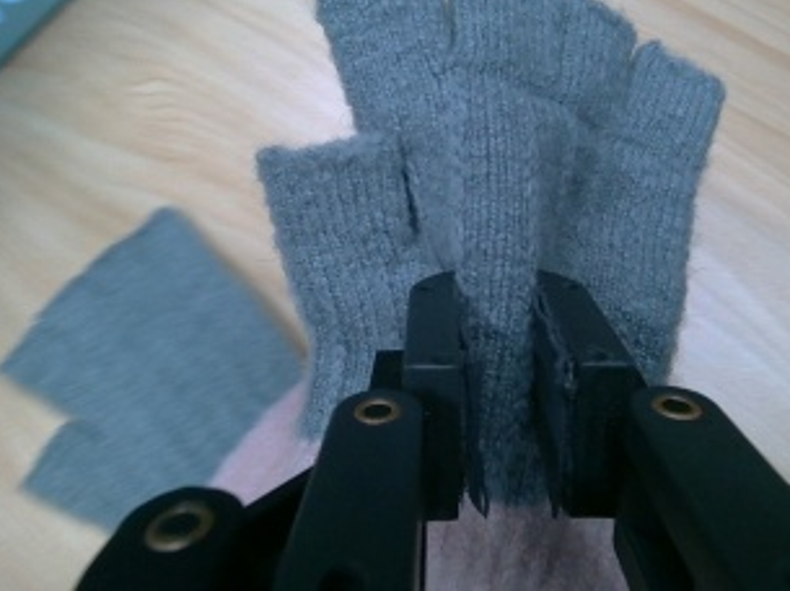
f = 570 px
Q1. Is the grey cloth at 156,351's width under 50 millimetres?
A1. no

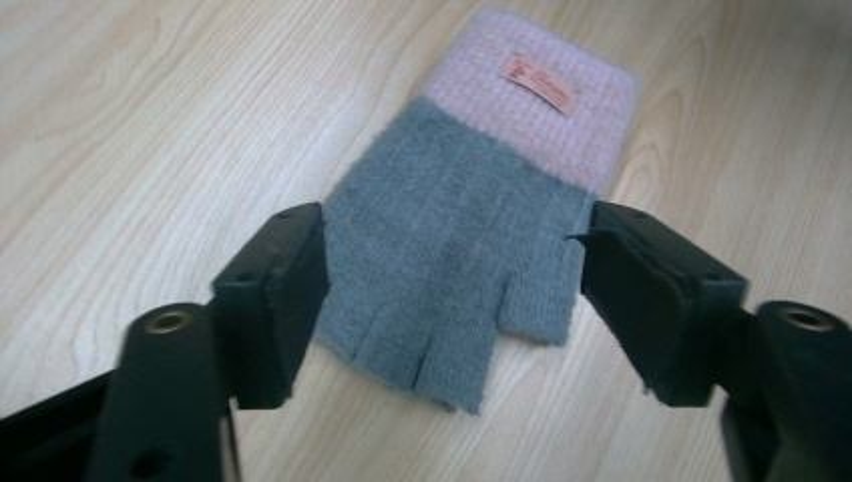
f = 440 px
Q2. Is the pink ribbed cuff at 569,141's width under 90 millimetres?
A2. yes

